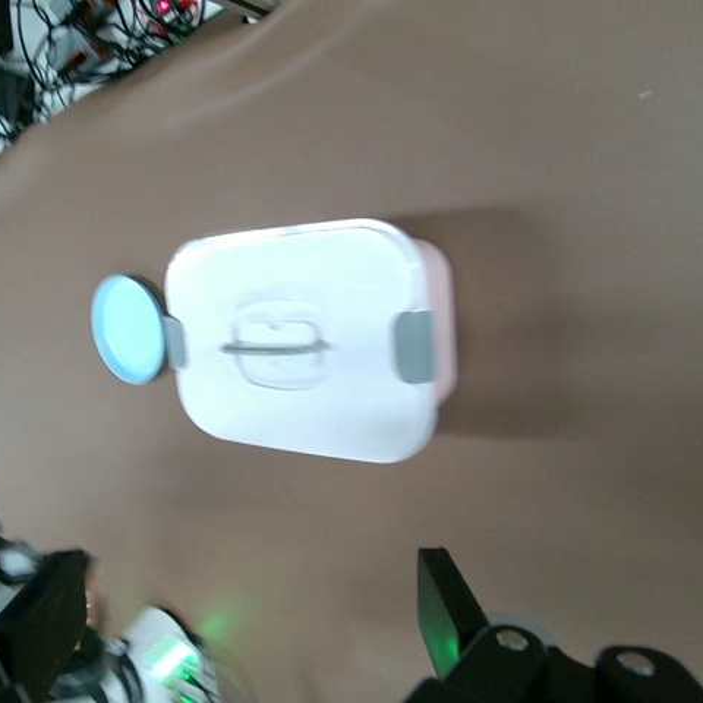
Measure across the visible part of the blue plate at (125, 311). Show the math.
Real span ≈ 18.4 cm
Edge pixels: (124, 276), (133, 383)
Apparent span = √((133 - 124)² + (383 - 276)²) = 107 px
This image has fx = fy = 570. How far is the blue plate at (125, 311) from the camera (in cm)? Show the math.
Depth = focal length · real span / apparent span = 570 · 18.4 / 107 = 98.0 cm
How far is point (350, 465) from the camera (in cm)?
76.8
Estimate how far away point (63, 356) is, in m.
1.128
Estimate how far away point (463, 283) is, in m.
0.629
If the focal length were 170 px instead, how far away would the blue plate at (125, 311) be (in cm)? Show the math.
Depth = focal length · real span / apparent span = 170 · 18.4 / 107 = 29.2 cm
